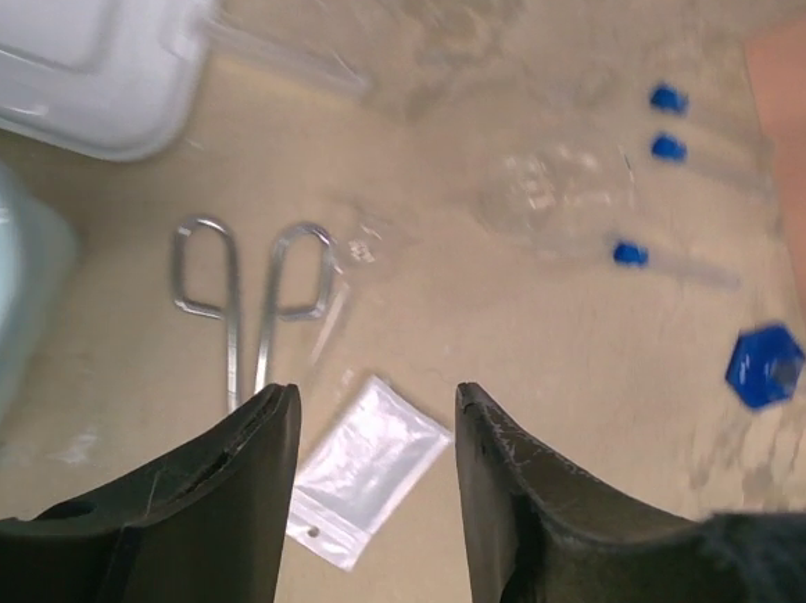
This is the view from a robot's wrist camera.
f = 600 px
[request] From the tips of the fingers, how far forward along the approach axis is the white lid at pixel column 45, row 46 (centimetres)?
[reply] Approximately 17.0 centimetres.
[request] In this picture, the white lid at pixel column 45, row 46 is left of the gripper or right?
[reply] Left.
